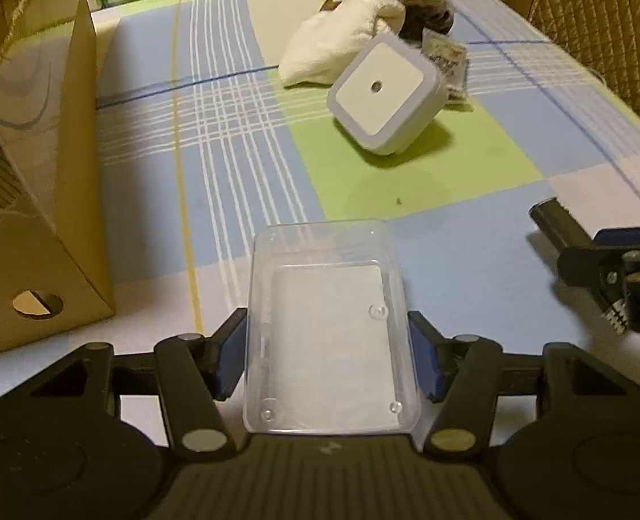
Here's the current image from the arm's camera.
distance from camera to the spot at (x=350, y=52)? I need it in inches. Estimated at 10.8 in.
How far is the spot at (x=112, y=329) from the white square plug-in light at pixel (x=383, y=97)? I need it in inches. It comes to 7.7 in.
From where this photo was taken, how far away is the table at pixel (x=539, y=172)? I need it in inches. 10.0 in, roughly.
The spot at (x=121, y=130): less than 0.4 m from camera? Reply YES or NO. YES
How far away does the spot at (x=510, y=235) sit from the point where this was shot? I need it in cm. Maybe 22.4 cm.
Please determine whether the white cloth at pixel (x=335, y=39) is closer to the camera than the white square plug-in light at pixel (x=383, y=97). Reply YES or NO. NO
